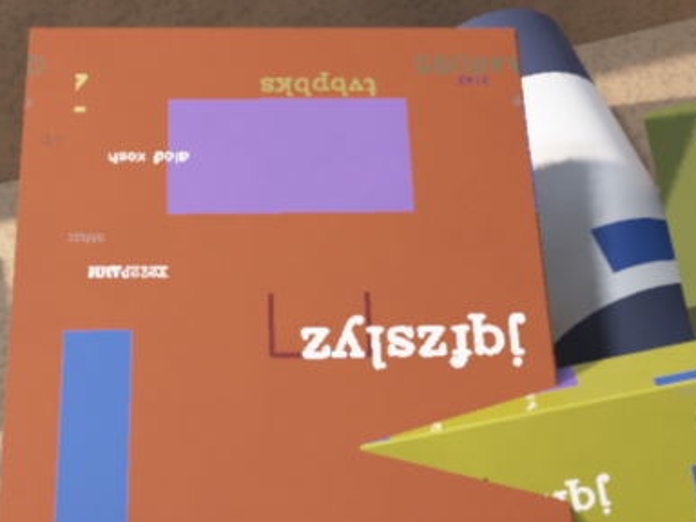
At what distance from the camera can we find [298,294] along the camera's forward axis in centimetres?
38.6

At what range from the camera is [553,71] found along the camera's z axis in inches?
20.74

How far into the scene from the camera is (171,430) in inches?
14.46

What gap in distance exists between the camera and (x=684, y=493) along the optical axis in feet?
1.200

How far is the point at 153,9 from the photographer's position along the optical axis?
1.758ft

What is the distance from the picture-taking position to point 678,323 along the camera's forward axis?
453mm
